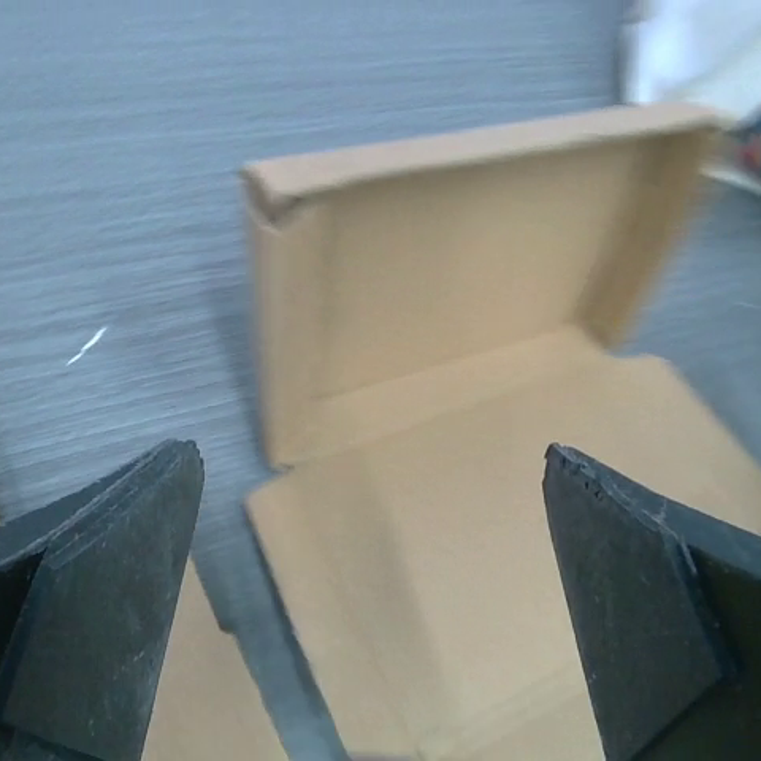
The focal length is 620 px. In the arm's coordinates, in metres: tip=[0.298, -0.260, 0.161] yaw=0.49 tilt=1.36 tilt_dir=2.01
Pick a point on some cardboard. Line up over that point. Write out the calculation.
Cardboard: at (454, 281)
Going straight down, the gripper lands at: (297, 569)
Offset right in the picture ≈ 0.054 m
Offset up in the picture ≈ 0.115 m
Picture right, in the arm's axes = (cos(yaw), sin(yaw)) = (cos(0.49), sin(0.49)) = (0.882, 0.471)
Picture up, in the arm's axes = (-sin(yaw), cos(yaw)) = (-0.471, 0.882)
Move = offset right × picture right + offset up × picture up = 0.054 × (0.882, 0.471) + 0.115 × (-0.471, 0.882) = (-0.007, 0.127) m
New position = tip + move = (0.298, -0.260) + (-0.007, 0.127) = (0.291, -0.133) m
Length of the move = √((-0.007)² + 0.127²) = 0.127 m
Lined up to begin with (within 0.02 m)? 0.127 ≥ 0.02, so no
